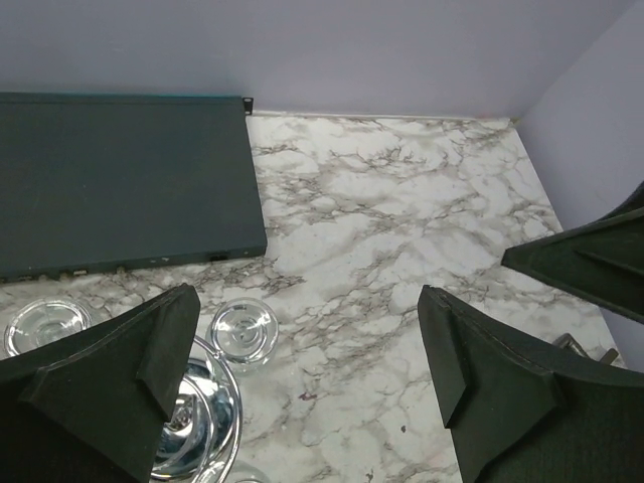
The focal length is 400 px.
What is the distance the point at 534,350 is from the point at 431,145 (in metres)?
0.78

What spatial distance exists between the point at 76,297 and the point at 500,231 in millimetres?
719

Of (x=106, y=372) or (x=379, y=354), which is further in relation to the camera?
(x=379, y=354)

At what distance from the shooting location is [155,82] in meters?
0.63

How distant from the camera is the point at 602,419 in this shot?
2.11 inches

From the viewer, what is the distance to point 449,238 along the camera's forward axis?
0.72m

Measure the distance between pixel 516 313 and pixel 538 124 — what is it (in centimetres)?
46.3

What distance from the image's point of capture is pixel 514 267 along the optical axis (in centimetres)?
23.2

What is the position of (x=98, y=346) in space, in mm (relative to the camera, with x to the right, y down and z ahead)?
(-51, 22, 88)

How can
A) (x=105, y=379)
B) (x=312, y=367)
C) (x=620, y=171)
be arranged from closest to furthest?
(x=105, y=379), (x=312, y=367), (x=620, y=171)

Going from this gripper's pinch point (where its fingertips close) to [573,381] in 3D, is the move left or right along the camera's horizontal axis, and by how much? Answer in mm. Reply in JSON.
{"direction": "right", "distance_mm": 45}

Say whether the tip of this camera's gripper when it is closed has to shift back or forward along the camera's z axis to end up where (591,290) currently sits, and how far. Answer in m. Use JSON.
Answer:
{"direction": "forward", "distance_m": 0.065}

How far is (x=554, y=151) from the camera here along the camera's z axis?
2.787 ft

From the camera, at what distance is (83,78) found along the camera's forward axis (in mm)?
601

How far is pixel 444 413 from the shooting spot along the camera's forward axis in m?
0.12

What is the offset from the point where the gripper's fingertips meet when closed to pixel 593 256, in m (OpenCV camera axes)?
(0.154, -0.013, 0.065)

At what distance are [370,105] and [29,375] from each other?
0.79 meters

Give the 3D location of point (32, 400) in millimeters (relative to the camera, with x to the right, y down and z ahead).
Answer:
(-50, 26, 67)

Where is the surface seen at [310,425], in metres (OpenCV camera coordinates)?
(-0.020, 0.243, 0.533)

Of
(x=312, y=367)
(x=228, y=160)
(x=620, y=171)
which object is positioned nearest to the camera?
(x=312, y=367)

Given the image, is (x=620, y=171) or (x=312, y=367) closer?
(x=312, y=367)

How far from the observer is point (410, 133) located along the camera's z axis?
31.87 inches

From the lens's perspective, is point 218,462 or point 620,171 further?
point 620,171

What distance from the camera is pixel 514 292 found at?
708 millimetres

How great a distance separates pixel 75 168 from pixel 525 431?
63.8cm

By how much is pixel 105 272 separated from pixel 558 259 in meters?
0.55

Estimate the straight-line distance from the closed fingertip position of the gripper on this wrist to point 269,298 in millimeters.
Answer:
453
